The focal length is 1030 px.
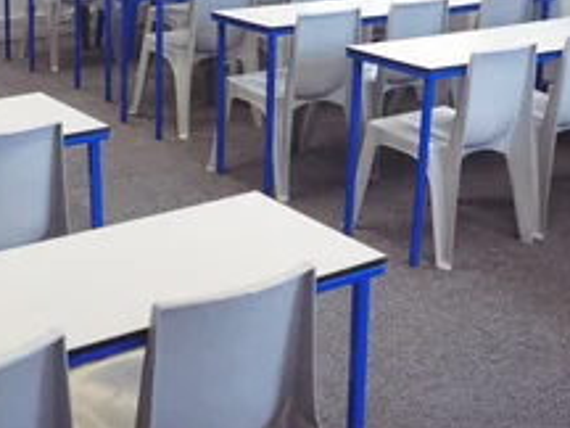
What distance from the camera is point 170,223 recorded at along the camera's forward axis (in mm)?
2425

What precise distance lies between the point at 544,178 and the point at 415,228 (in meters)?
0.76

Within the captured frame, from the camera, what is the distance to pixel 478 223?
4668 millimetres

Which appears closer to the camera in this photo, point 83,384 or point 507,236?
point 83,384

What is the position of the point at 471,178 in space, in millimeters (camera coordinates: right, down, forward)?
(927, -184, 5271)

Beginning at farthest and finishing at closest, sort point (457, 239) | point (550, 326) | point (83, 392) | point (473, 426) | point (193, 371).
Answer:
point (457, 239) → point (550, 326) → point (473, 426) → point (83, 392) → point (193, 371)

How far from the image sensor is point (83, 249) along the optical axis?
7.48ft

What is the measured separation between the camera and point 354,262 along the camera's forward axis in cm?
224

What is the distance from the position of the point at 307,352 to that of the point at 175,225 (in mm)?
536

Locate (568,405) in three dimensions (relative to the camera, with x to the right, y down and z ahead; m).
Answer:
(0.85, 0.57, 3.24)

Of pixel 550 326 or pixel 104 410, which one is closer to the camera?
pixel 104 410

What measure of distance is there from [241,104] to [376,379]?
3.42 metres

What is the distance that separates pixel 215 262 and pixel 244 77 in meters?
3.09

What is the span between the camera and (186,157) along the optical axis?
215 inches

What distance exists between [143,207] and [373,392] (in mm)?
1795

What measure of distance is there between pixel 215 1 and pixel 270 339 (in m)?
3.95

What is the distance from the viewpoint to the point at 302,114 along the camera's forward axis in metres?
5.97

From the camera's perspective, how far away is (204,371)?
73.9 inches

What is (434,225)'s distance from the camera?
4269mm

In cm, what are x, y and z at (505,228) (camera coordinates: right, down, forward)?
(96, 6, 461)

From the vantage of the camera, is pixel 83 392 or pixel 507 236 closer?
pixel 83 392

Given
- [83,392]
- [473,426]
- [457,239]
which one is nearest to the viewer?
[83,392]

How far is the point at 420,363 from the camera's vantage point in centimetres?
345
